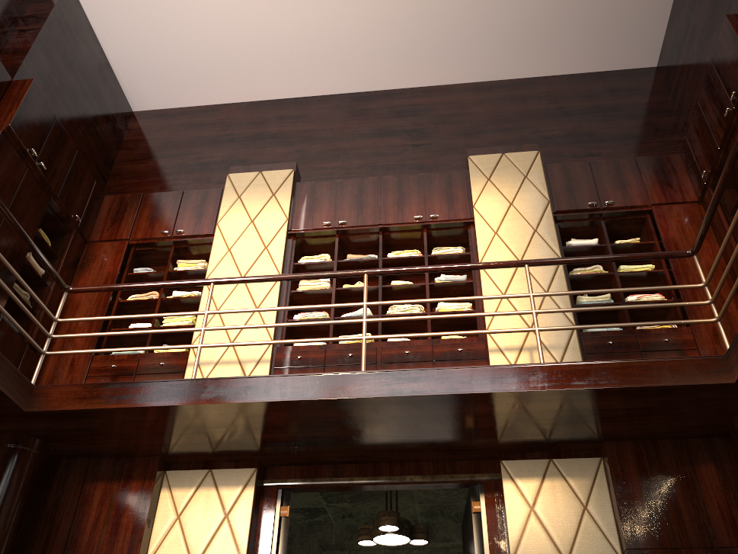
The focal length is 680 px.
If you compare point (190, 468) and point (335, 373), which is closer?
point (335, 373)

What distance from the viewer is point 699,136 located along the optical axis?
200 inches

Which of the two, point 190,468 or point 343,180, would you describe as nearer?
point 190,468

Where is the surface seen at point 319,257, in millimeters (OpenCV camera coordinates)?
(-399, -160, 5444)

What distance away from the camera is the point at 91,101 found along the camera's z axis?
252 inches

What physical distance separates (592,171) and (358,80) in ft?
8.71

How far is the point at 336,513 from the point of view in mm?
5313

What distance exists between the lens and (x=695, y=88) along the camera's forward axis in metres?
5.78

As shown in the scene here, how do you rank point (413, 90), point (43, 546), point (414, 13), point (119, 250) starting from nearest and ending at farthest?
1. point (43, 546)
2. point (119, 250)
3. point (414, 13)
4. point (413, 90)

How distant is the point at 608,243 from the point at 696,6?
229cm

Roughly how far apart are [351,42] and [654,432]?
179 inches

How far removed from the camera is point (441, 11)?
6.30 meters

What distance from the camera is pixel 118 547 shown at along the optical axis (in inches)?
154

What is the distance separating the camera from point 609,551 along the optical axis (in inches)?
145

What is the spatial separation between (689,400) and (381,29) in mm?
4474

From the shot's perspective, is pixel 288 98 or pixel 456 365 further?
pixel 288 98

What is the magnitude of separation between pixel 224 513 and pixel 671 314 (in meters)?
3.33

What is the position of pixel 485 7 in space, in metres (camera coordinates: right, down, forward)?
(1.08, -2.50, 6.26)

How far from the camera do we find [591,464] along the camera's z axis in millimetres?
3975

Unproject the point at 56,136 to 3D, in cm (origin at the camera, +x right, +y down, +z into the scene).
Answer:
(-244, -110, 529)

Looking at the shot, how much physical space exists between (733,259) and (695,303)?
1.30 feet

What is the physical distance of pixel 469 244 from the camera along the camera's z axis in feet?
17.3

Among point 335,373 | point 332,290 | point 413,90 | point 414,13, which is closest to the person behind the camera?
point 335,373
